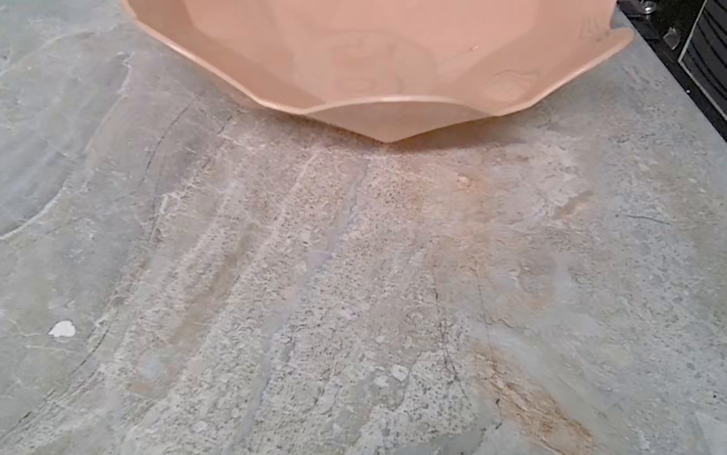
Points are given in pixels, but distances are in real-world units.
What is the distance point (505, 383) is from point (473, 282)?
0.148 feet

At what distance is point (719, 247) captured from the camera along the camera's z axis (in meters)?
0.262

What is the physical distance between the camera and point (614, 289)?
0.792 ft

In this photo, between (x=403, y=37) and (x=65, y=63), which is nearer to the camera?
(x=65, y=63)

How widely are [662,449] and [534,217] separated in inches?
4.26

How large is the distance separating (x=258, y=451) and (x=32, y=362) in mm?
87

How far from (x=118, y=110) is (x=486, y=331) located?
212 millimetres

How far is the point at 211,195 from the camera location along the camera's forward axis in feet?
0.884

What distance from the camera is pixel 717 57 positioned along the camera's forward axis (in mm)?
430

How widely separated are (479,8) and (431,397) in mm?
238

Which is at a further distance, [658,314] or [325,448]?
[658,314]

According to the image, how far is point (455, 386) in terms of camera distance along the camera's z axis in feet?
0.678

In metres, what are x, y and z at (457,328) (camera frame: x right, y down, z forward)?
(0.036, 0.037, 0.224)

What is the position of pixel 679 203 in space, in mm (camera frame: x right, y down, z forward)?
(148, -10, 281)

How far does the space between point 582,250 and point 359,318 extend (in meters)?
0.103

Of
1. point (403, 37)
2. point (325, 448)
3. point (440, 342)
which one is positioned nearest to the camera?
point (325, 448)

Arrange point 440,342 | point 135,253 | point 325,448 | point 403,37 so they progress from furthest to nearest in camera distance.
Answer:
point 403,37 > point 135,253 > point 440,342 > point 325,448

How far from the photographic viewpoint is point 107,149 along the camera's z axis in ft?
0.945

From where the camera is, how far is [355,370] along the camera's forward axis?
209 millimetres

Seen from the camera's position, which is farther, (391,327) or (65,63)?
(65,63)

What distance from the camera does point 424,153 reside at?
0.298 metres

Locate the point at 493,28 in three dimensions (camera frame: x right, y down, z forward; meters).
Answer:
(0.075, -0.105, 0.354)

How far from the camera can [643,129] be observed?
1.055ft
